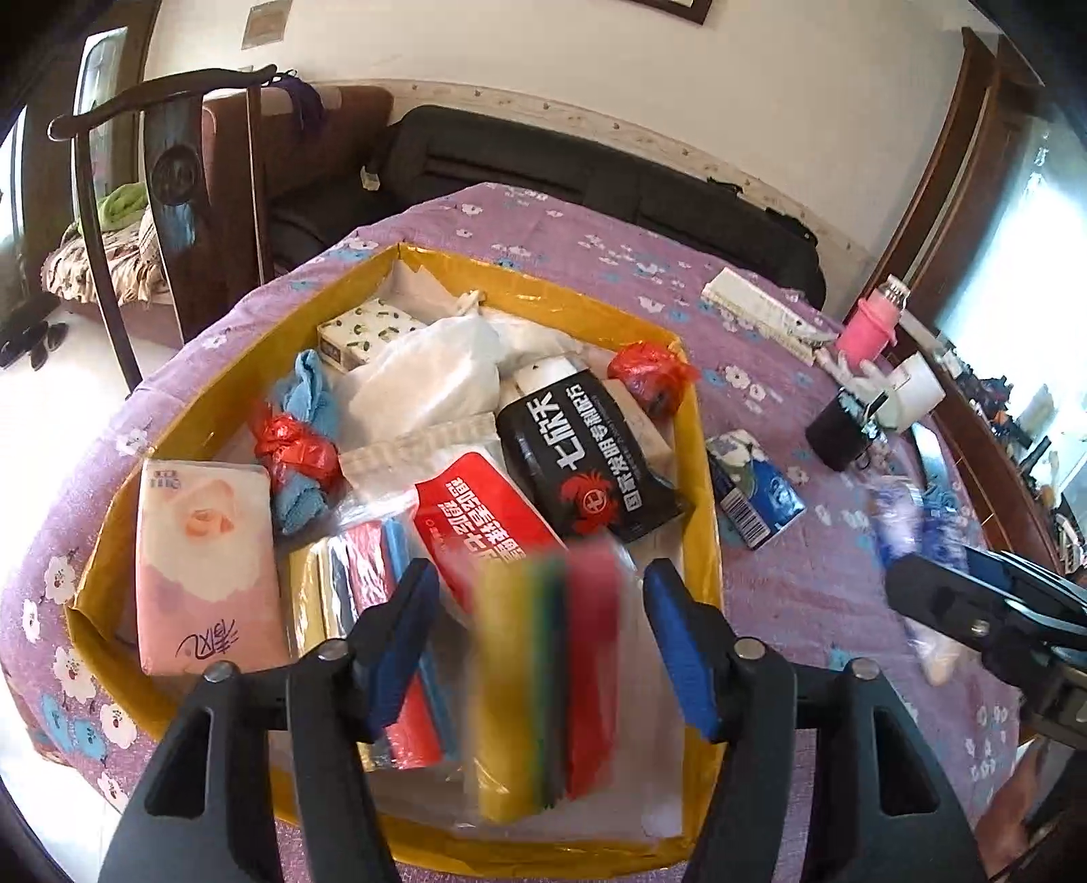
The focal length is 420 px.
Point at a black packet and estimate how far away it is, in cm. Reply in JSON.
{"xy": [568, 437], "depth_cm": 19.3}
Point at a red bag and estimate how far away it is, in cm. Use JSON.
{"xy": [654, 375], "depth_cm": 25.4}
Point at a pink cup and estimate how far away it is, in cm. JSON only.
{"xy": [866, 335], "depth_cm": 53.2}
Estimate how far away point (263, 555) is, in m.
0.119
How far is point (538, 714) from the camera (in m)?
0.093
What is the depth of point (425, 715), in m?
0.102
